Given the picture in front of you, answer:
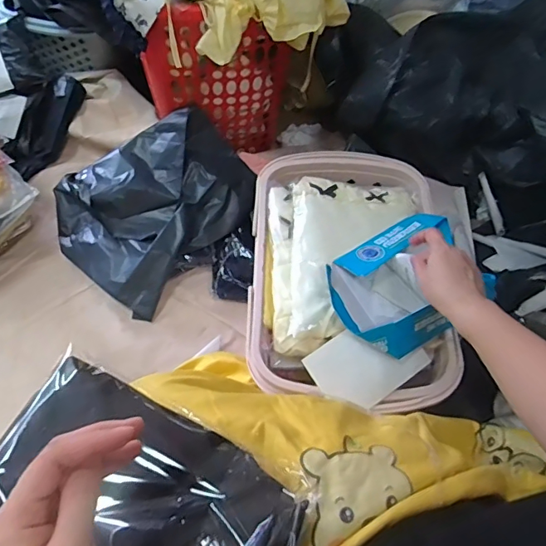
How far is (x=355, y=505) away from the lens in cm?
41.0

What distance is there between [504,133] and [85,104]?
0.952m

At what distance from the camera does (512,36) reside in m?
1.026

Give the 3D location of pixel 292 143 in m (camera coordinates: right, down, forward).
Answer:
(0.046, -0.321, 1.157)

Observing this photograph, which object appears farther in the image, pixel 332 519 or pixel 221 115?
pixel 221 115

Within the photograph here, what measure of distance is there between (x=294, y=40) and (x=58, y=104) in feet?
2.028

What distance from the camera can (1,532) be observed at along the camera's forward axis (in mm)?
260

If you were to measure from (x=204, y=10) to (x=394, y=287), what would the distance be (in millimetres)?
539

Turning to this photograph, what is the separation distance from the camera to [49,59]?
42.01 inches

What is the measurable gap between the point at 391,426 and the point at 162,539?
268 millimetres

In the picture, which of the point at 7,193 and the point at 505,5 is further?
the point at 505,5

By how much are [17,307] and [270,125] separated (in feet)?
2.181

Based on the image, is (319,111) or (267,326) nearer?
(267,326)

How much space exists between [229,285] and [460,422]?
1.603 ft

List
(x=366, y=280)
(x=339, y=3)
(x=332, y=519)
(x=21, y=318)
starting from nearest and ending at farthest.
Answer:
(x=332, y=519) < (x=366, y=280) < (x=339, y=3) < (x=21, y=318)

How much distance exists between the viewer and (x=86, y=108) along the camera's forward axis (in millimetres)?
1095

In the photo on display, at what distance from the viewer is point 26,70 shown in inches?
40.29

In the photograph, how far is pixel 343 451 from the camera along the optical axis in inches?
17.57

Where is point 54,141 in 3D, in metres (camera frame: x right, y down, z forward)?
(-0.518, -0.312, 1.084)

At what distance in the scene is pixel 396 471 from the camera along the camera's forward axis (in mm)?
444

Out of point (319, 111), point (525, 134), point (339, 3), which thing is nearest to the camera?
point (339, 3)

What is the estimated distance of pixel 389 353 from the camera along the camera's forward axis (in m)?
0.654

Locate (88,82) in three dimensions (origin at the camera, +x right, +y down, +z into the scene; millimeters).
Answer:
(-460, -474, 1132)
